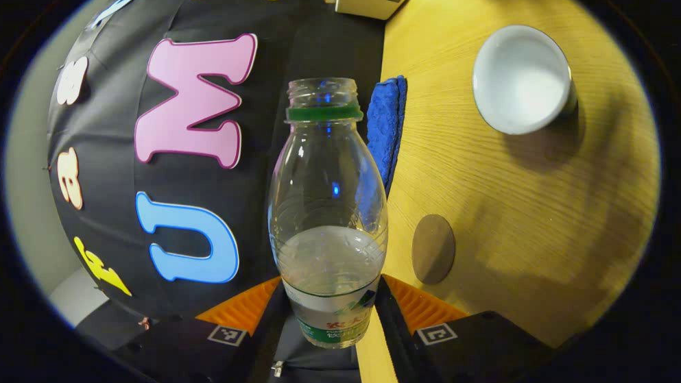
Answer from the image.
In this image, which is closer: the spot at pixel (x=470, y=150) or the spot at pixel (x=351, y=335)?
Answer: spot at pixel (x=351, y=335)
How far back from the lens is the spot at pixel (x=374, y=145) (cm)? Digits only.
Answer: 46.0
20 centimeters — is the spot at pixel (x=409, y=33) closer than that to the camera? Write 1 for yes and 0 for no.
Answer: 0
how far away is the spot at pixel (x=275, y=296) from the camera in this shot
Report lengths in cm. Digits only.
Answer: 11.2
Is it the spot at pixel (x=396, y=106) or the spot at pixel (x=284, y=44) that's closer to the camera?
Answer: spot at pixel (x=396, y=106)
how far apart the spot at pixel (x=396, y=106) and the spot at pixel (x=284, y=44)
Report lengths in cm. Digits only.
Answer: 33.9
